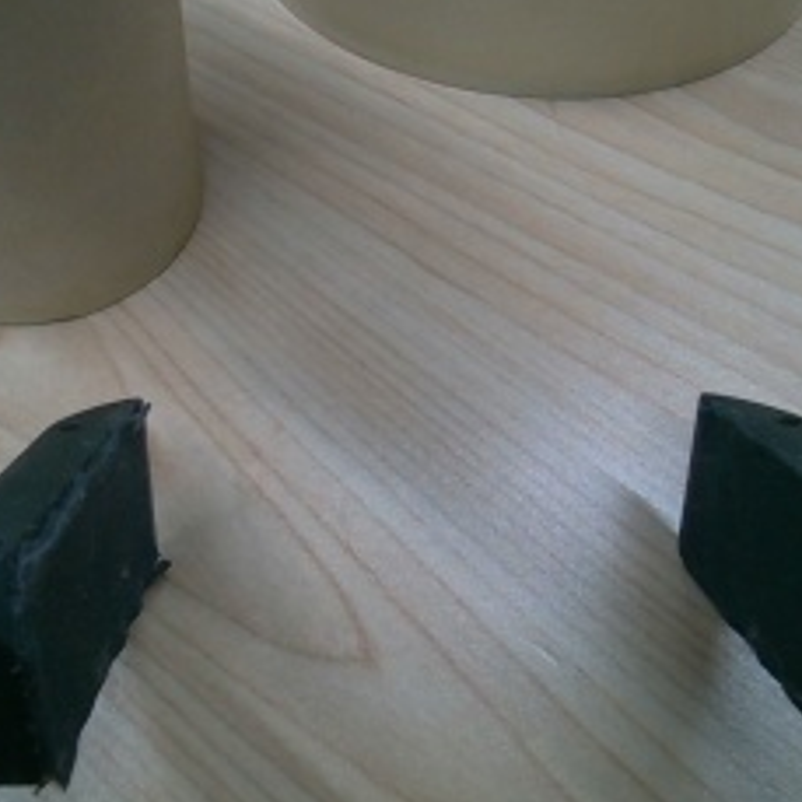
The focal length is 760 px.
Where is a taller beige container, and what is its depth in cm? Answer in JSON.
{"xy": [509, 29], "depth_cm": 13.6}
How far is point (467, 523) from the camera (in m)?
0.10
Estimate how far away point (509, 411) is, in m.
0.11
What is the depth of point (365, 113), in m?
0.15
